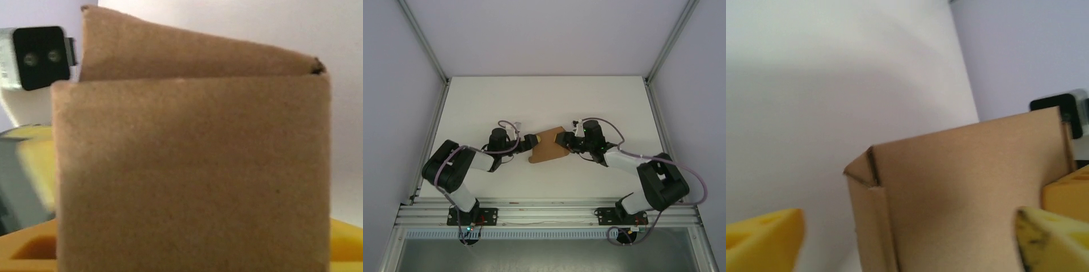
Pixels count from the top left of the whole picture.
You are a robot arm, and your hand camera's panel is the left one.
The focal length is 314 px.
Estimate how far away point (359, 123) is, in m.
0.163
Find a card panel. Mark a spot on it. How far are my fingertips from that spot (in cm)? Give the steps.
Where the fingertips would meet: at (197, 221), depth ≈ 9.4 cm
Card panel: at (192, 182), depth ≈ 5.4 cm
Ahead = object depth − fingertip depth = 5.4 − 9.4 = -4.0 cm
Right of the fingertips ≈ -0.1 cm
Down from the fingertips ≈ -2.2 cm
Straight-line distance = √(ahead² + right² + down²) = √((-4.0)² + (-0.1)² + (-2.2)²) = 4.6 cm
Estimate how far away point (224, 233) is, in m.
0.053
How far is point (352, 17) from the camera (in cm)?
16.9
